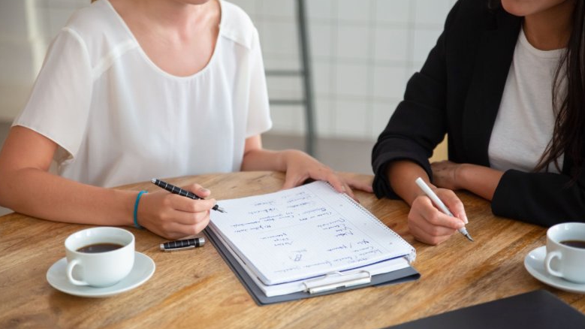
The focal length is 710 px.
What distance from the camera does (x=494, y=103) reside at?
63.8 inches

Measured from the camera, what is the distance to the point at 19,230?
135 cm

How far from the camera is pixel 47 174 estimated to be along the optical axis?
1.45m

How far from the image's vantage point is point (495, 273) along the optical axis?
1183 millimetres

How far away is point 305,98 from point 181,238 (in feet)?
8.06

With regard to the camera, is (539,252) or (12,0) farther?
(12,0)

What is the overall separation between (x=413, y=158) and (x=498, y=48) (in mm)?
328

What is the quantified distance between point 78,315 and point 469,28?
1.11 metres

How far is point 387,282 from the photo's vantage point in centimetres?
115

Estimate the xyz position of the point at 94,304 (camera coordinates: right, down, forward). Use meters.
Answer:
(-0.30, 0.21, 1.08)

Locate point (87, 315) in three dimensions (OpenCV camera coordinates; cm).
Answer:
(-30, 22, 104)

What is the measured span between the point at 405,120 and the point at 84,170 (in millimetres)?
810

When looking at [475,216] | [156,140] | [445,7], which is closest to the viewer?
[475,216]

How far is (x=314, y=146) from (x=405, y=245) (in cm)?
253

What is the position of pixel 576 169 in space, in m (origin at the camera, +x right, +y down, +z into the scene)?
(0.59, 0.01, 1.47)

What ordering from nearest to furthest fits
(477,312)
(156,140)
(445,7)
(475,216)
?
(477,312), (475,216), (156,140), (445,7)

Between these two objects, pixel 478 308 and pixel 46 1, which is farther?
pixel 46 1

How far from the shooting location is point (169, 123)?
178 centimetres

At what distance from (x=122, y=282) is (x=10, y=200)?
1.49ft

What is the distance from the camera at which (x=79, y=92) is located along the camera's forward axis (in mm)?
1586

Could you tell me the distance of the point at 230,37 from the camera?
184cm

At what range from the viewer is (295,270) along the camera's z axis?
1149 mm

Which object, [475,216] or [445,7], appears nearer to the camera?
[475,216]
